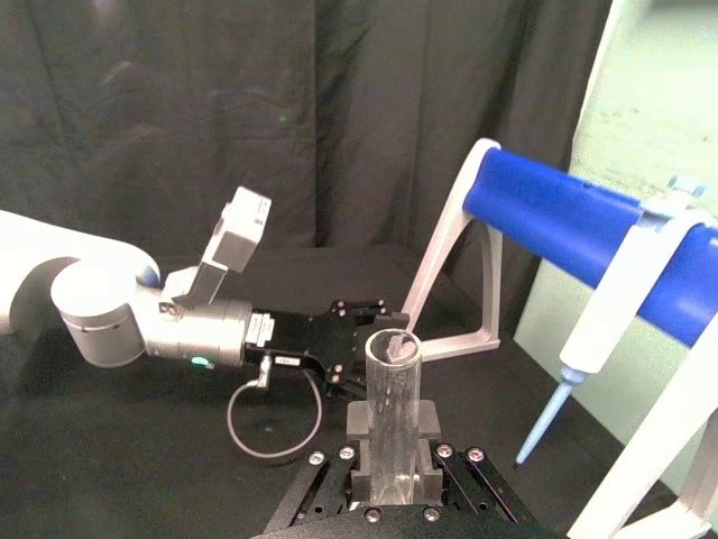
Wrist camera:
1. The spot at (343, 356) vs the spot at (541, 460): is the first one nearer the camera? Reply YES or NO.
YES.
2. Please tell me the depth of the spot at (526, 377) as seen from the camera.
22.1 inches.
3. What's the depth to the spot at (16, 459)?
15.3 inches.
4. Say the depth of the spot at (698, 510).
14.6 inches.
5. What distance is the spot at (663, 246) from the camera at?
10.7 inches.
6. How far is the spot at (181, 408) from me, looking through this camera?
18.0 inches.
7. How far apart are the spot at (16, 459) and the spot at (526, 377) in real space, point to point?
21.5 inches.
